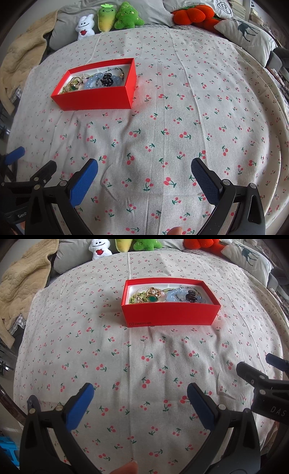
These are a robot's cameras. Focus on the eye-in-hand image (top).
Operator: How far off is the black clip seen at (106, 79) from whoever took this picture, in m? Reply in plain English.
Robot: From where the picture was taken, the black clip seen at (106, 79) is about 0.178m away.
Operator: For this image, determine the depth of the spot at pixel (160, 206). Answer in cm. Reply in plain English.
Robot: The estimated depth of the spot at pixel (160, 206) from the camera is 11.5cm.
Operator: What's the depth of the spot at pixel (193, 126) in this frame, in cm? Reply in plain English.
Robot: Seen from the camera, the spot at pixel (193, 126) lies at a depth of 17.2cm.
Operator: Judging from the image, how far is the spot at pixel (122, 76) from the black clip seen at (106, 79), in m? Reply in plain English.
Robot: The distance from the spot at pixel (122, 76) to the black clip seen at (106, 79) is 0.032m.
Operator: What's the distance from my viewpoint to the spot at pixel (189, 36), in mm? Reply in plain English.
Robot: The spot at pixel (189, 36) has a depth from the camera of 315mm.
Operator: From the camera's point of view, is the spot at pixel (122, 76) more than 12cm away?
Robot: Yes.
